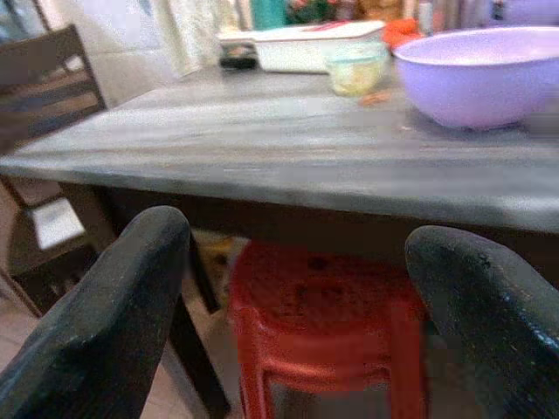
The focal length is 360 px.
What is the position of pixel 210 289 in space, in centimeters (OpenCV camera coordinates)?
(-20.5, 22.9, 101.5)

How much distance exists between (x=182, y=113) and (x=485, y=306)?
0.524m

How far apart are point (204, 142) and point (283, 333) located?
0.881ft

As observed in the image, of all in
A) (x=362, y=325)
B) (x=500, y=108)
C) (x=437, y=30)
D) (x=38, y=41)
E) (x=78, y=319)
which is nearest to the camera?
(x=78, y=319)

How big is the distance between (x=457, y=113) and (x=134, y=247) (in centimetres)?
29.9

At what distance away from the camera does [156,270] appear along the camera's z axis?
7.5cm

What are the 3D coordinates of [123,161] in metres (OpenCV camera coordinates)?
(-0.182, -0.054, 0.404)

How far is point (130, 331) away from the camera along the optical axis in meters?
0.064

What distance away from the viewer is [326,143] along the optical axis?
0.356m

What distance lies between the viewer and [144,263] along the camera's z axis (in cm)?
7.1

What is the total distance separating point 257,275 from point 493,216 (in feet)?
1.212

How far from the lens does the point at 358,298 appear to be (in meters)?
0.476

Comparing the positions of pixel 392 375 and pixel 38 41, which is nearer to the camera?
pixel 392 375

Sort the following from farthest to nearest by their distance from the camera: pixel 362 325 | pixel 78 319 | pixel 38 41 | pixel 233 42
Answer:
pixel 38 41, pixel 233 42, pixel 362 325, pixel 78 319

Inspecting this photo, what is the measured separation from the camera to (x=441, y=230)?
0.310 feet

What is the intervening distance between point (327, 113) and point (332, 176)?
0.160m

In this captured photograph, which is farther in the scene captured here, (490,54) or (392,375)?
(392,375)

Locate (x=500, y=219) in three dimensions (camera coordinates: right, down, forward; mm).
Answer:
(143, 7, 232)

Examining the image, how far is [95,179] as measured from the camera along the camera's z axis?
1.330ft

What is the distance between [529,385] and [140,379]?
0.071 metres

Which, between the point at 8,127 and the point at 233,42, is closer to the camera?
the point at 233,42

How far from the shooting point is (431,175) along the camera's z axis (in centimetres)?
27.2

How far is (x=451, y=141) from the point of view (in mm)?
316
